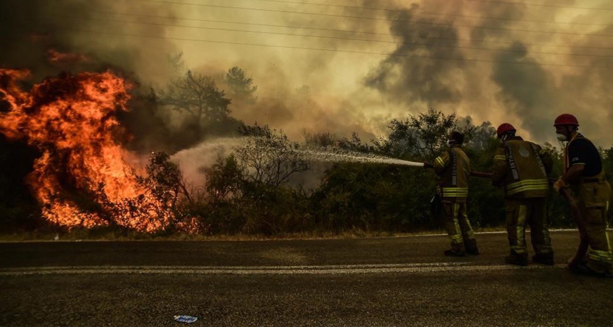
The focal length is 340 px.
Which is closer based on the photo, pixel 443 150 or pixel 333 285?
pixel 333 285

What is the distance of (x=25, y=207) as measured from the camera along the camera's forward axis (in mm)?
11133

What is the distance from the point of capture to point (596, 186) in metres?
4.19

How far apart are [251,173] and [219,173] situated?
1.08 metres

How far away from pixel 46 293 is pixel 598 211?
6288 millimetres

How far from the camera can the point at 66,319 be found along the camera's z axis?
288cm

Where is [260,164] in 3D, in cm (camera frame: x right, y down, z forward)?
(-153, 5, 1145)

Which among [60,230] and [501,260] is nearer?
[501,260]

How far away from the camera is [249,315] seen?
2.91 meters

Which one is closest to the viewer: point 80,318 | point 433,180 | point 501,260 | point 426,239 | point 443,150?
point 80,318

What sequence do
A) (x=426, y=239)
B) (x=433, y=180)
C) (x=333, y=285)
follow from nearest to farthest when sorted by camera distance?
(x=333, y=285) → (x=426, y=239) → (x=433, y=180)

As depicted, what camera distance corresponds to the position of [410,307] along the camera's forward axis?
3037 millimetres

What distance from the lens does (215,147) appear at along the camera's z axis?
1255 cm

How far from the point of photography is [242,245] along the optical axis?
6.47 meters

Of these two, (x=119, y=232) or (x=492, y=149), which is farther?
(x=492, y=149)

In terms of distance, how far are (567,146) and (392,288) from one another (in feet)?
9.92

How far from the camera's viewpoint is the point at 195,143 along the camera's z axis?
15.6 metres

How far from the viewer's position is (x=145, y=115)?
606 inches

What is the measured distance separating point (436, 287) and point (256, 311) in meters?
1.90

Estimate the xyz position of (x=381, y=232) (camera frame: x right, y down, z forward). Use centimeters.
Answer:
(193, 176, 875)

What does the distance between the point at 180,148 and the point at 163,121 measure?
3443 millimetres

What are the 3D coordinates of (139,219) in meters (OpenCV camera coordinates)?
(-4.55, 1.51, 9.29)

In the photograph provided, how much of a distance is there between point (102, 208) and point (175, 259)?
606cm
